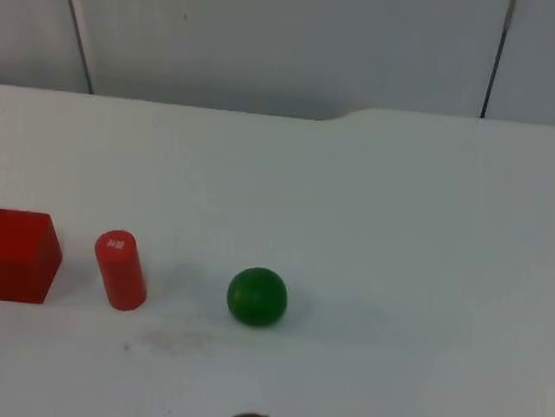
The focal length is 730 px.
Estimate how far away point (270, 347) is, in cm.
53.5
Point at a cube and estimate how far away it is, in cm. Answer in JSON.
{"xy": [11, 255], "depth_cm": 52.1}
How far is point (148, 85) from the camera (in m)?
0.746
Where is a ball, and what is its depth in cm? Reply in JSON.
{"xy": [256, 298], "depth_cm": 52.4}
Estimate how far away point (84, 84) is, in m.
0.754
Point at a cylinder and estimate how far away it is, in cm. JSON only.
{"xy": [122, 270], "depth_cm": 51.9}
